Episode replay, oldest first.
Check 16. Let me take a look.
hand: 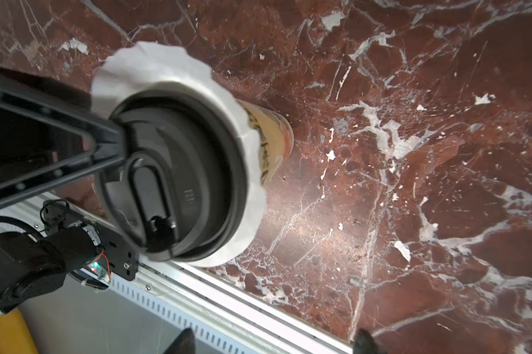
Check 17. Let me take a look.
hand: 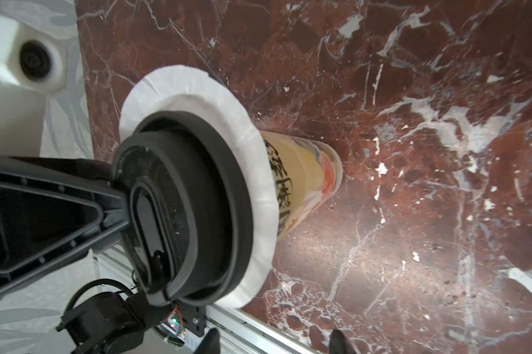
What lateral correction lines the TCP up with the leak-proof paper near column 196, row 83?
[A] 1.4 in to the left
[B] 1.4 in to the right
[A]
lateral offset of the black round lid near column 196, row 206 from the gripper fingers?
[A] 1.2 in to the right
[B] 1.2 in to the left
[B]
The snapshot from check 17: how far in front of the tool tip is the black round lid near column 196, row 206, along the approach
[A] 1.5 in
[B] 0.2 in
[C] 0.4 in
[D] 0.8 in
[D]
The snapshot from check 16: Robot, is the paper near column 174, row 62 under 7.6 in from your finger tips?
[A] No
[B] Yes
[B]
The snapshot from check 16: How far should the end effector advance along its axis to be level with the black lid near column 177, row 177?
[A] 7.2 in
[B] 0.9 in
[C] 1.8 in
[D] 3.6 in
[C]
